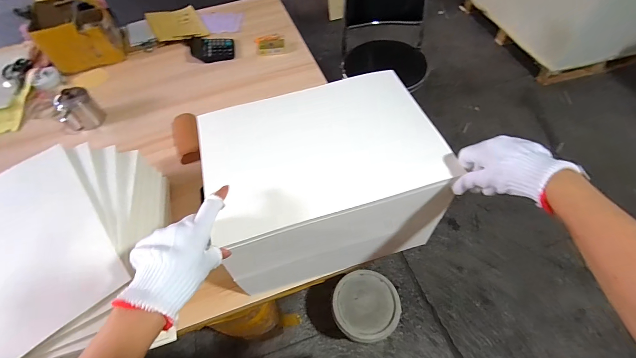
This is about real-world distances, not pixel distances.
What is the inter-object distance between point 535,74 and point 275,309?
2482mm

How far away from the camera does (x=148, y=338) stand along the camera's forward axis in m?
0.305

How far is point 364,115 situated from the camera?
0.584m

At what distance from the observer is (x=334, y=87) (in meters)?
0.628

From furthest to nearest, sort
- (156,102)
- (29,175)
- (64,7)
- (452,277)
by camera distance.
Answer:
(452,277) > (64,7) > (156,102) > (29,175)

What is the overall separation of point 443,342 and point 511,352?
0.272 m

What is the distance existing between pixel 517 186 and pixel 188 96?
98.4cm

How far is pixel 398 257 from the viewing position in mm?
1531

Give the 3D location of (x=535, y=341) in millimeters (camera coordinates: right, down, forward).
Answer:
(930, 697, 1330)

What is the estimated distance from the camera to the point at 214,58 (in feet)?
3.580

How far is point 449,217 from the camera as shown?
1644 millimetres

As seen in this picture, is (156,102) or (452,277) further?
(452,277)

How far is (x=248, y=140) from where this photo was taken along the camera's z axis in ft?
1.832

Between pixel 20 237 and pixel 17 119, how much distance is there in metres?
0.672

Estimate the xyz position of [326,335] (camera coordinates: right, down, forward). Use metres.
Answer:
(0.039, 0.685, 1.358)

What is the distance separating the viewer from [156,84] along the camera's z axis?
106.9cm

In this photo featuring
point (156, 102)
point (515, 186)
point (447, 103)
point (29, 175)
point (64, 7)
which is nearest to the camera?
point (515, 186)

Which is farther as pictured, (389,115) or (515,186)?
(389,115)

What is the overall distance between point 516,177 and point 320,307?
1.186 meters

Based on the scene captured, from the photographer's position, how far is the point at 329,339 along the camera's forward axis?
1.351 metres

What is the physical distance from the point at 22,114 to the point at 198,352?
1067 millimetres

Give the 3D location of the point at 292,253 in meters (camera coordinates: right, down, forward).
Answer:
(-0.052, 0.151, 0.626)
